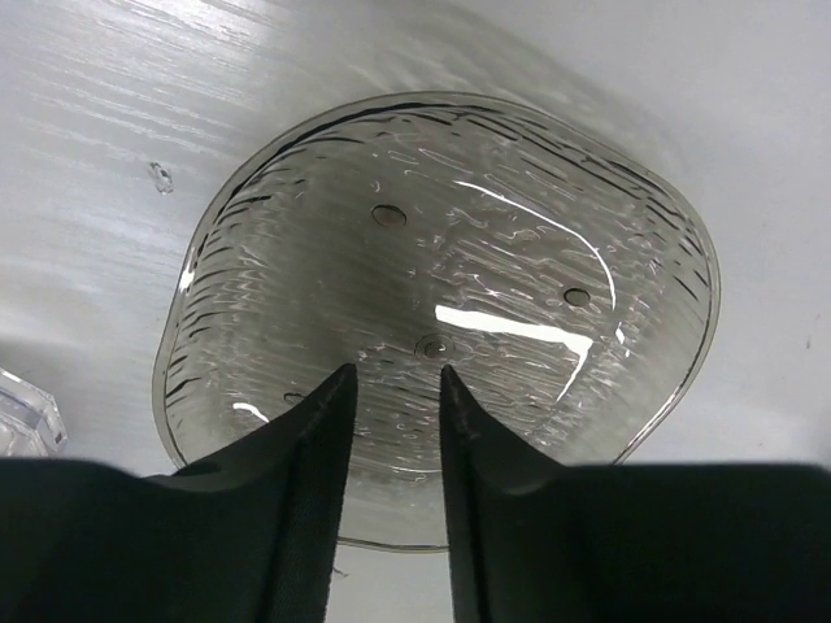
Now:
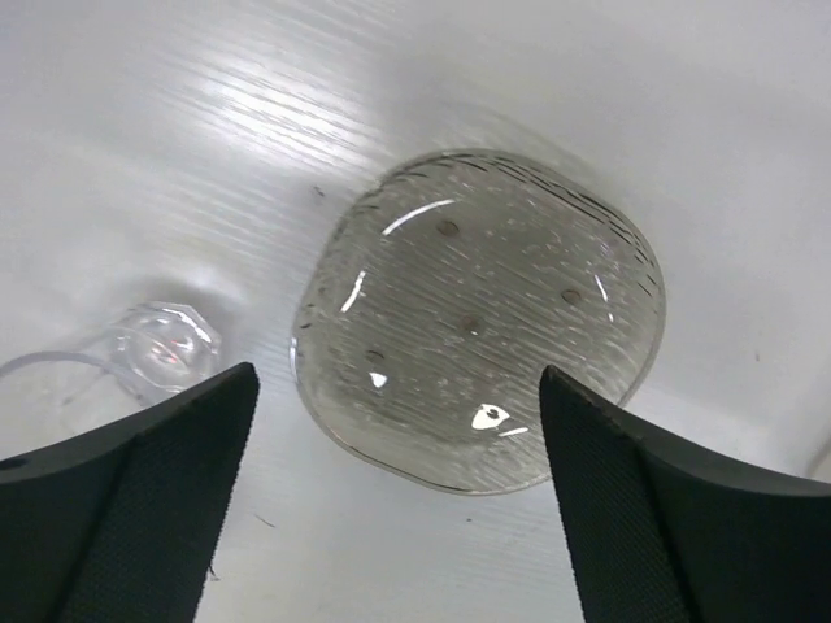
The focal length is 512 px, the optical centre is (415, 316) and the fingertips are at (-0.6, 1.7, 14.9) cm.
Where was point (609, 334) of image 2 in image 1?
[632, 341]
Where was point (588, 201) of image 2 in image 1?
[613, 167]
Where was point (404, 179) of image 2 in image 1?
[315, 147]
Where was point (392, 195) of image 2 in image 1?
[296, 174]
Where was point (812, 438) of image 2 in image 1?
out of view
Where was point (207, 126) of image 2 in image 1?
out of view
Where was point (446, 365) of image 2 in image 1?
[397, 397]
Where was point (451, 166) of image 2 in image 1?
[392, 122]
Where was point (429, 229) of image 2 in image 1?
[359, 218]
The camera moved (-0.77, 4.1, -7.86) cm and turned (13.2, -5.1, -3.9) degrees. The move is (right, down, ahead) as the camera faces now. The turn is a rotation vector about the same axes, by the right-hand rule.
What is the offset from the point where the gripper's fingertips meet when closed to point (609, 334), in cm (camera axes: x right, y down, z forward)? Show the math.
Match in image 1: (632, 341)
Lens distortion: small
Without the rotation = (632, 341) rotated by (-13.2, 5.1, 3.9) degrees = (693, 485)
Disparity in y = 485 - 334 = 151 px
Pixels from centre = 485 - 316 = 169 px
Depth = (focal length · move down - pixels from centre · move ahead) / disparity = (512 · 4.1 - 169 · (-7.86)) / 151 = (2099.2 - (-1328.34)) / 151 = 3427.54 / 151 = 22.7 cm
Right of the camera = (x - centre x) · depth / focal length = (609 - 415) · 22.7 / 512 = 8.6 cm
Down from the camera = (y - centre y) · depth / focal length = (334 - 316) · 22.7 / 512 = 0.8 cm
Offset = (right, down, depth) - fingertips = (8.6, 0.8, 22.7) - (-0.6, 1.7, 14.9) = (9.2, -0.9, 7.8) cm
Between the fingers? no
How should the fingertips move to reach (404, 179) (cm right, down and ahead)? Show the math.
Match in image 1: (315, 147)
Lens distortion: small
Without the rotation = (315, 147) rotated by (-13.2, 5.1, 3.9) degrees = (372, 267)
Disparity in y = 267 - 179 = 88 px
Pixels from centre = 267 - 316 = -49 px
Depth = (focal length · move down - pixels from centre · move ahead) / disparity = (512 · 4.1 - (-49) · (-7.86)) / 88 = (2099.2 - 385.14) / 88 = 1714.06 / 88 = 19.5 cm
Right of the camera = (x - centre x) · depth / focal length = (404 - 415) · 19.5 / 512 = -0.4 cm
Down from the camera = (y - centre y) · depth / focal length = (179 - 316) · 19.5 / 512 = -5.2 cm
Offset = (right, down, depth) - fingertips = (-0.4, -5.2, 19.5) - (-0.6, 1.7, 14.9) = (0.2, -6.9, 4.6) cm
Between the fingers? no
